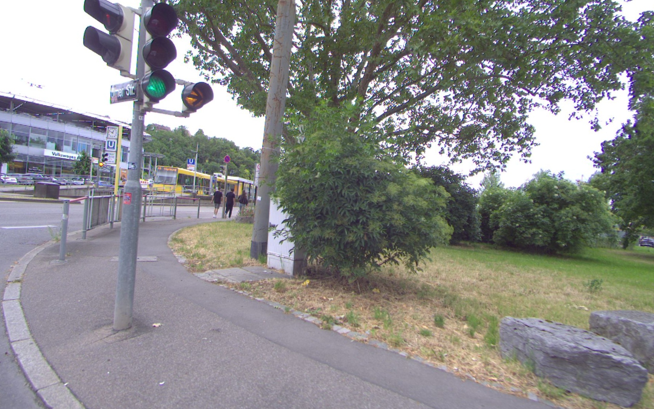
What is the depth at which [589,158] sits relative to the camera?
79.0ft

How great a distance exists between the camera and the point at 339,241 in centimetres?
493

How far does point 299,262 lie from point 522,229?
51.2ft

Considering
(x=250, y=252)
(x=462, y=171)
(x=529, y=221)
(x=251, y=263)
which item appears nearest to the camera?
(x=251, y=263)

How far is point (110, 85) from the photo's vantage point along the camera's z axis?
3.55 metres

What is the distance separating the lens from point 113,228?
10.7m

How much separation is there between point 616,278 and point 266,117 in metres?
11.2

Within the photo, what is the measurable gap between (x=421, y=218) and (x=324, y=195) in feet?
4.87

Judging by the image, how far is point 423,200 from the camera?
5.36 metres

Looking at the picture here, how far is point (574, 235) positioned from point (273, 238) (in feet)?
54.2

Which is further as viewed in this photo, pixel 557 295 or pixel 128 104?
pixel 557 295

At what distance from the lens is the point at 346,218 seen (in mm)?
4954

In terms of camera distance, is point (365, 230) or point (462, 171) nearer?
point (365, 230)

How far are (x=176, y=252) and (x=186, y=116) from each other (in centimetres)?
467

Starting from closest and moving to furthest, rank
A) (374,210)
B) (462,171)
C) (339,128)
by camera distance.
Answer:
(374,210), (339,128), (462,171)

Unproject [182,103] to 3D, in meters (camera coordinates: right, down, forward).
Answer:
(-1.42, -0.96, 3.55)

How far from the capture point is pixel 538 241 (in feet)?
56.3

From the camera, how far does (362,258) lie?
5173mm

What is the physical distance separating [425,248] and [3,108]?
3455 inches

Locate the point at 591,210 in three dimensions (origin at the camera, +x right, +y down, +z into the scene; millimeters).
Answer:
(13131, 302, 17837)

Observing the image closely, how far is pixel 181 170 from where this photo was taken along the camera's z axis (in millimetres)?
36921

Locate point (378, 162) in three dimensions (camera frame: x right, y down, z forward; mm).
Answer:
(721, -558, 5036)

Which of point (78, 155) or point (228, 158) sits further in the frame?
point (78, 155)
